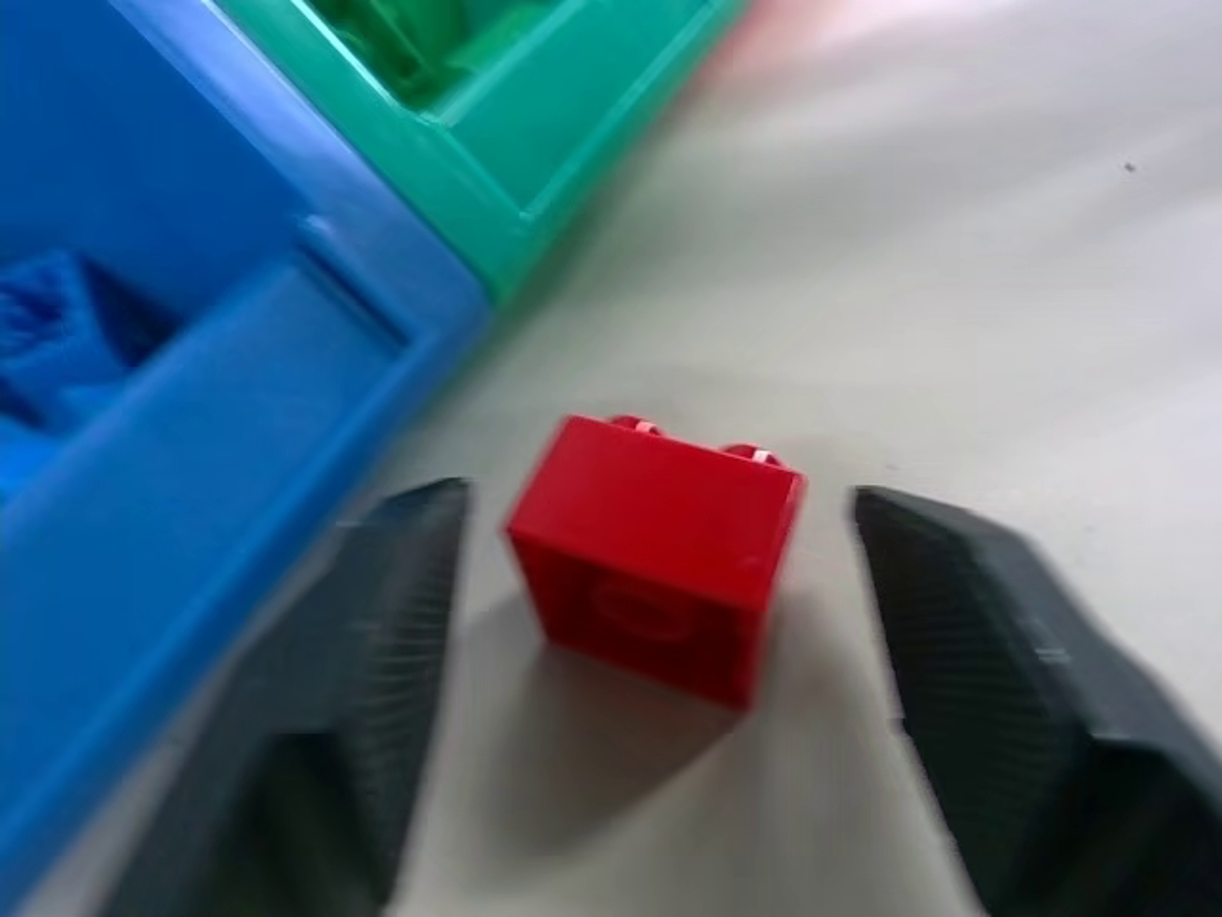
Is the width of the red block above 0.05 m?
no
